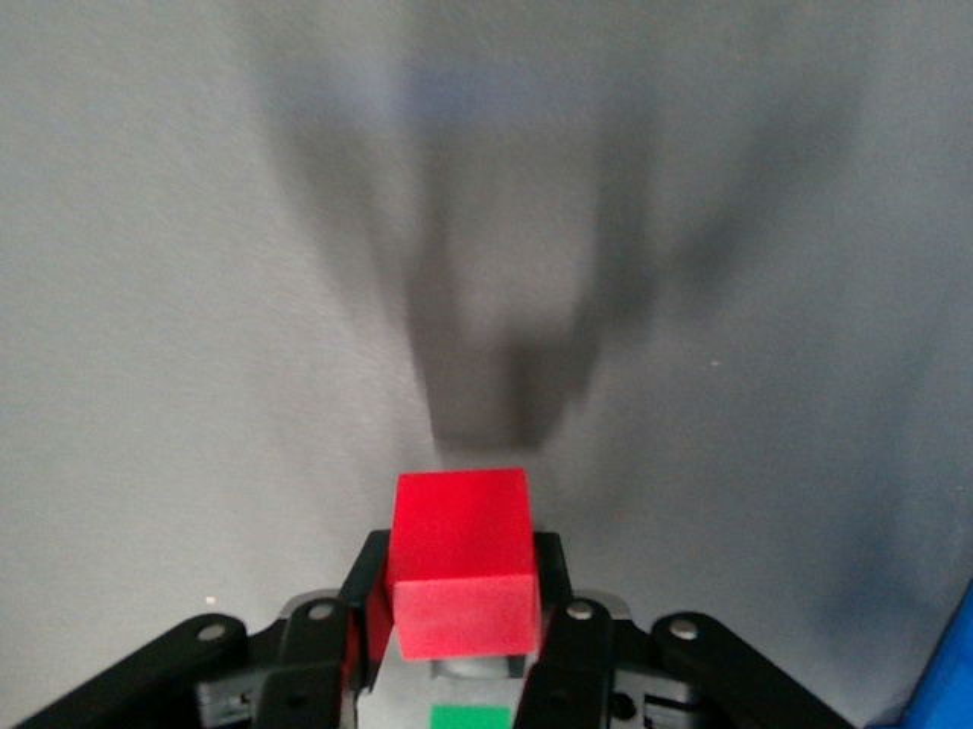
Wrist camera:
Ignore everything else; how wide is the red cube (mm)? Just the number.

33

